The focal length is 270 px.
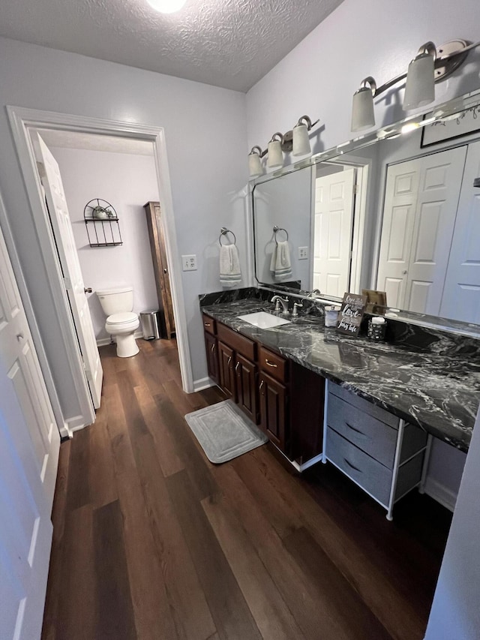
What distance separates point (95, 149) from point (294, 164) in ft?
8.89

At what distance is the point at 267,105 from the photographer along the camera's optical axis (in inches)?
79.3

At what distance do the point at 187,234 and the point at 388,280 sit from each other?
152 cm

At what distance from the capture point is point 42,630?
3.30 feet

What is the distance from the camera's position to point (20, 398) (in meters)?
1.37

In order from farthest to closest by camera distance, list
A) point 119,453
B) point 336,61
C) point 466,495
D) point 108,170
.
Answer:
1. point 108,170
2. point 119,453
3. point 336,61
4. point 466,495

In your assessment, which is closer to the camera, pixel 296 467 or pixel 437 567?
pixel 437 567

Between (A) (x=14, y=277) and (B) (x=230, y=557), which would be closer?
(B) (x=230, y=557)

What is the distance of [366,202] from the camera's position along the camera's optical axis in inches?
58.8

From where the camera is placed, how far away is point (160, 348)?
3.60 metres

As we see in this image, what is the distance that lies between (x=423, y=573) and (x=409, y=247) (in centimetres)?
144

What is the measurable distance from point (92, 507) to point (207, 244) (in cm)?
195

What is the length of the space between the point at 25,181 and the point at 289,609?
2555 millimetres

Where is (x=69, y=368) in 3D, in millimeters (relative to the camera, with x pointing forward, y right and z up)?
(1960, -1248, -351)

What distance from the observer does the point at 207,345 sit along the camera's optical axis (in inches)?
97.4

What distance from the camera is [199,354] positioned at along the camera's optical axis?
8.26 feet

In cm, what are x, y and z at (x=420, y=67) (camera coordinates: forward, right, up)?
(105, 70, 99)

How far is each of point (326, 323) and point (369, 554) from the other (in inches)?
45.4

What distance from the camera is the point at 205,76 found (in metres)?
1.95

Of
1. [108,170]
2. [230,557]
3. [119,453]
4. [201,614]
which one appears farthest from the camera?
[108,170]

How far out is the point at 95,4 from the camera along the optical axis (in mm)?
1313

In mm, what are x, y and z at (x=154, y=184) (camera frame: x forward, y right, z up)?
(3678, -1168, 1852)

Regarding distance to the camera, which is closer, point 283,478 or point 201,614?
point 201,614
